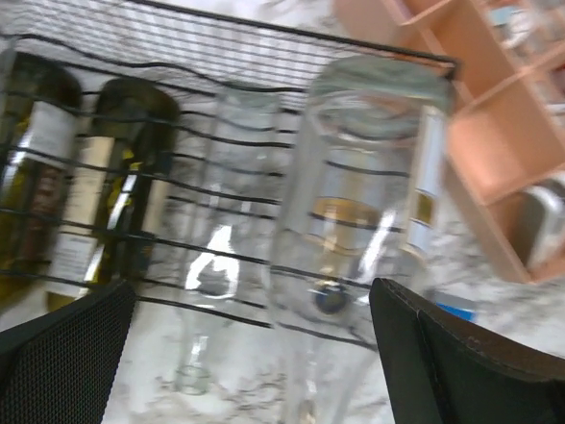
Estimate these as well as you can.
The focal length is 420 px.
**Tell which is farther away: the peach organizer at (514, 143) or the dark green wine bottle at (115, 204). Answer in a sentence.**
In this photo, of the peach organizer at (514, 143) and the dark green wine bottle at (115, 204), the more distant one is the peach organizer.

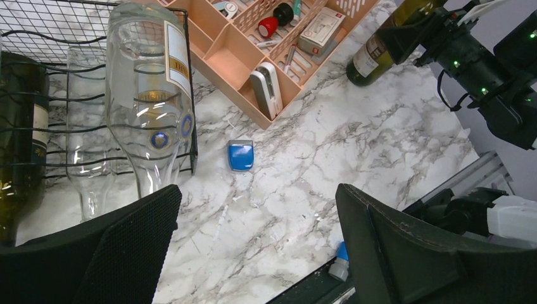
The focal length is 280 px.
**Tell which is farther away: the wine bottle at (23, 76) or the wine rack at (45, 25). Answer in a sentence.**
In this photo, of the wine bottle at (23, 76) and the wine rack at (45, 25), the more distant one is the wine rack.

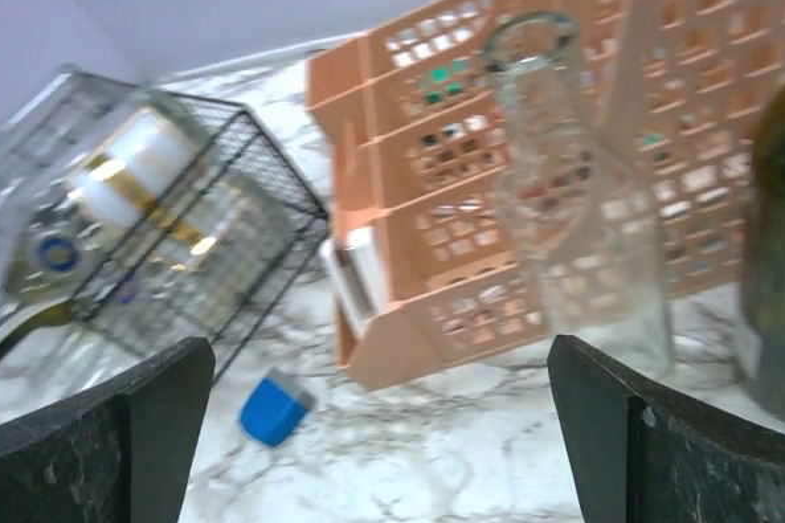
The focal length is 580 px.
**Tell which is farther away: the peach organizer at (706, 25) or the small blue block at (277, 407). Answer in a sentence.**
In this photo, of the peach organizer at (706, 25) and the small blue block at (277, 407), the more distant one is the small blue block.

